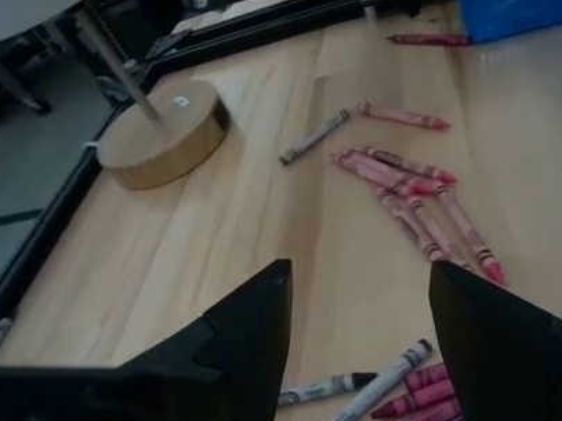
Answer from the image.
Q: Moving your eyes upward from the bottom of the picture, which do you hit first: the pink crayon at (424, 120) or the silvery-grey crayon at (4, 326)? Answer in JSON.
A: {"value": "the silvery-grey crayon"}
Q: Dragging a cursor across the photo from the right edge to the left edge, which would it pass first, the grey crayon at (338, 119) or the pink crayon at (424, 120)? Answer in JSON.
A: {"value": "the pink crayon"}
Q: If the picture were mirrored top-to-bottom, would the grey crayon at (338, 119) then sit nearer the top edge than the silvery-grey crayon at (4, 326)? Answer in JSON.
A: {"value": "no"}
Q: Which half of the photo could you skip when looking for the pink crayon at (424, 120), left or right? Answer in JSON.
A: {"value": "left"}
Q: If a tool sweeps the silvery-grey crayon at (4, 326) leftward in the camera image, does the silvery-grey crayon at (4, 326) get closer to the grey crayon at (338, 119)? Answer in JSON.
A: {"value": "no"}
